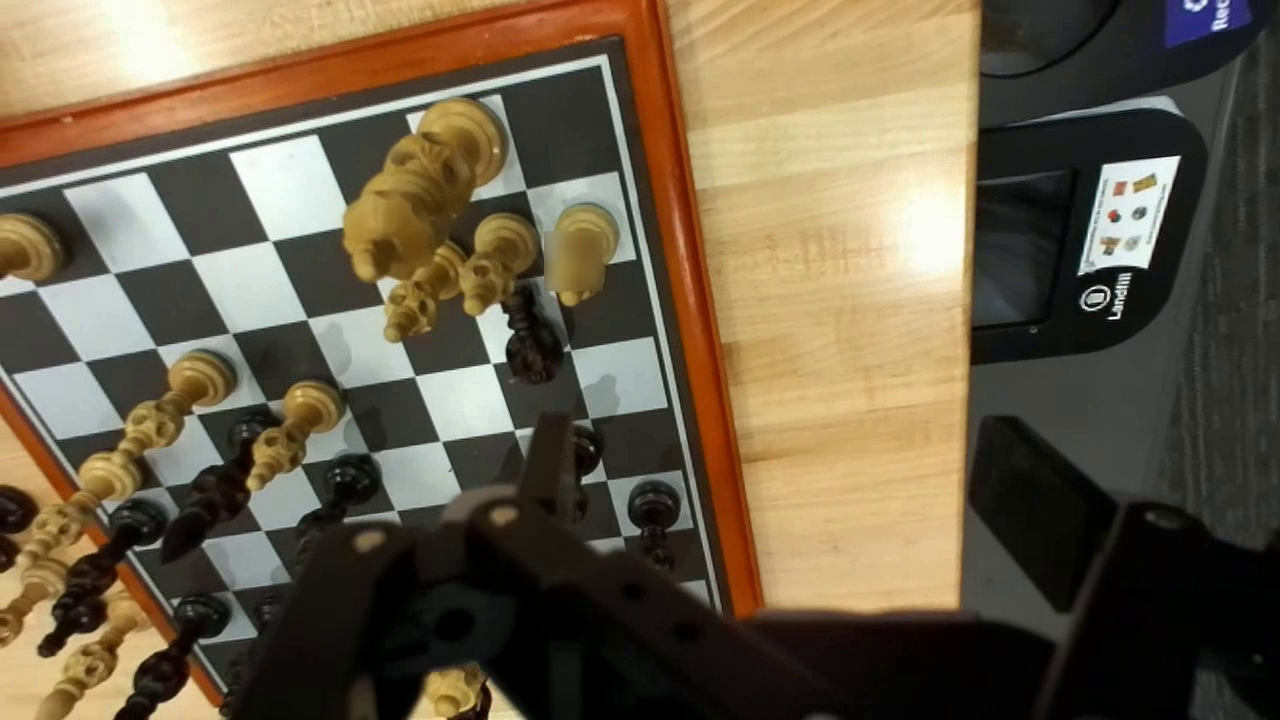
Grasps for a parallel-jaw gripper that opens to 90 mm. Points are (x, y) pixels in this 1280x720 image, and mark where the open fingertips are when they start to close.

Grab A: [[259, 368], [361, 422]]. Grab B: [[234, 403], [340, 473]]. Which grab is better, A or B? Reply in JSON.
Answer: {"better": "B", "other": "misses"}

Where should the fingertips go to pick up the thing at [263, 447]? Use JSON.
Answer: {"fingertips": [[240, 425], [329, 462]]}

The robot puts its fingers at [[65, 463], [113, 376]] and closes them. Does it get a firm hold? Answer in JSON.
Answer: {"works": false, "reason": "misses"}

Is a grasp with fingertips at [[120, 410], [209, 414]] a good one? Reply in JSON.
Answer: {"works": true}

